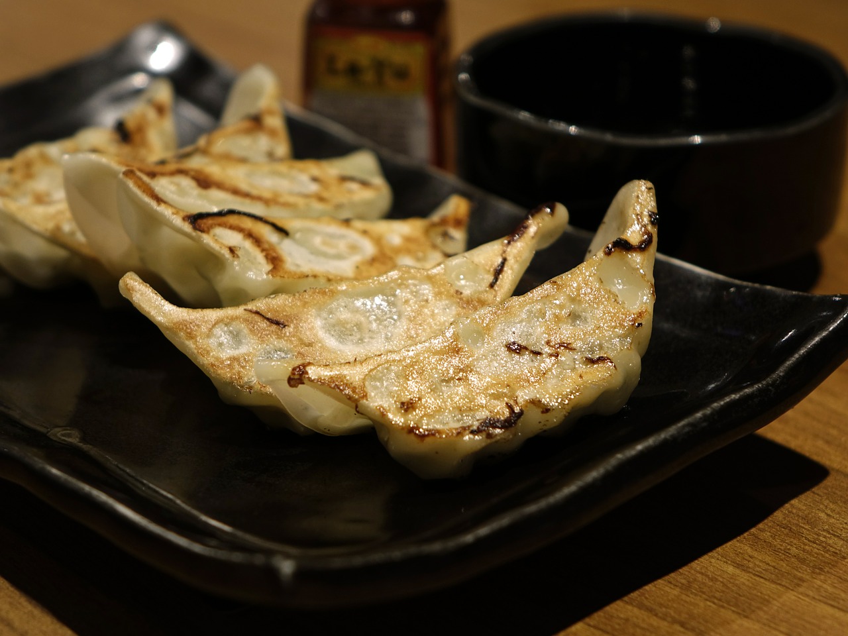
Along the camera's viewing axis, the gyoza dumpling at pixel (341, 313) is 28.6 centimeters out.
The distance between the lens and the bottle label is 40.1 centimeters.
The distance between the lens and the surface at (609, 52) is 40.4 centimeters.
The surface at (314, 237) appears at a camera distance of 31.5 centimeters.
The distance between the lens and the surface at (107, 449) is 27.9 centimeters.
Measured from the camera, the surface at (364, 385) is 26.1 centimeters away.
